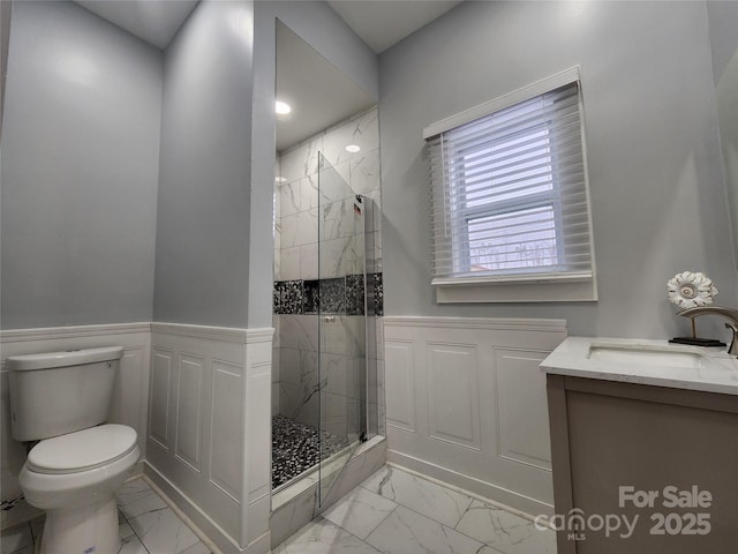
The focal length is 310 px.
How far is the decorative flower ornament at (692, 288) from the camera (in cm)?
116.8
